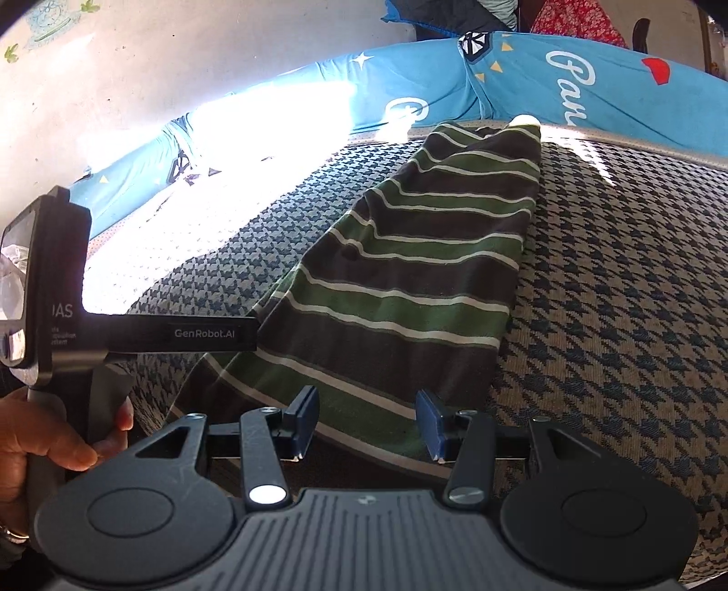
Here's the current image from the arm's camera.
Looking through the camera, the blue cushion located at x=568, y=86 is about 38.0 cm away.
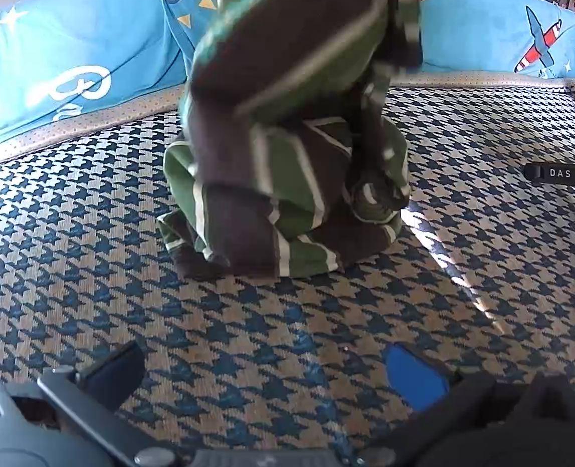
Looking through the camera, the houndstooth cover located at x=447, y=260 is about 23.5 cm away.
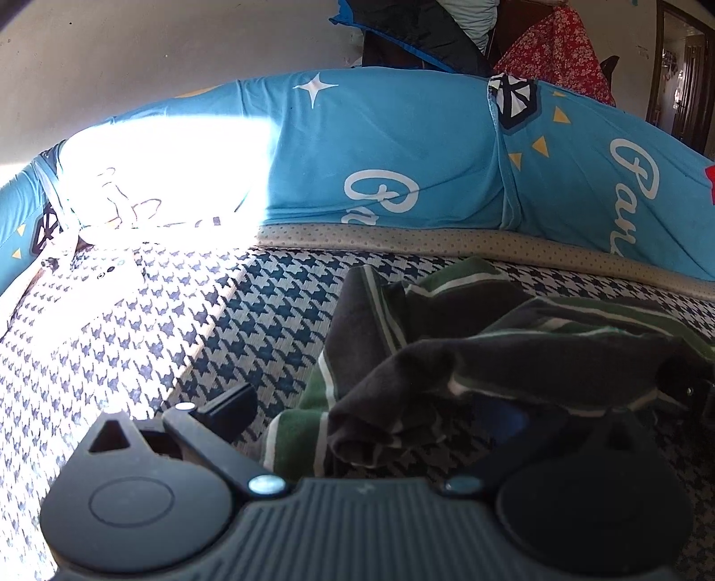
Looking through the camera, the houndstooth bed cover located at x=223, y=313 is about 27.7 cm away.
